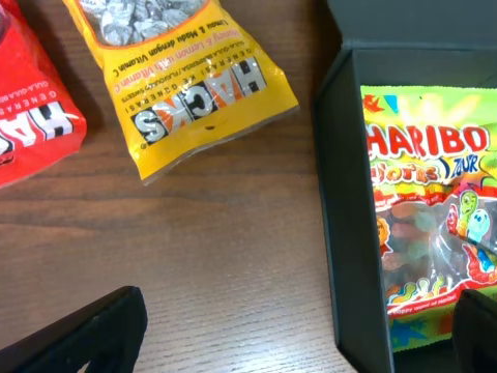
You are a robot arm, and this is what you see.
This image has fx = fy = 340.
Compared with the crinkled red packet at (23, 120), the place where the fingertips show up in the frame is lower.
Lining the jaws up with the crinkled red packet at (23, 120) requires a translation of 15.6 centimeters left and 2.3 centimeters up.
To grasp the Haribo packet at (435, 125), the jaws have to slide right.
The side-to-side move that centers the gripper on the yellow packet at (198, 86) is 6.3 centimeters left.
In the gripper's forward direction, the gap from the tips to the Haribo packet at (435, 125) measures 16.9 centimeters.
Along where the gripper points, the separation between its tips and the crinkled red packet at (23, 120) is 11.6 centimeters.
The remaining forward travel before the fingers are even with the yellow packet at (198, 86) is 15.1 centimeters.
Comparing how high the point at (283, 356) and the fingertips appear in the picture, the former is lower.
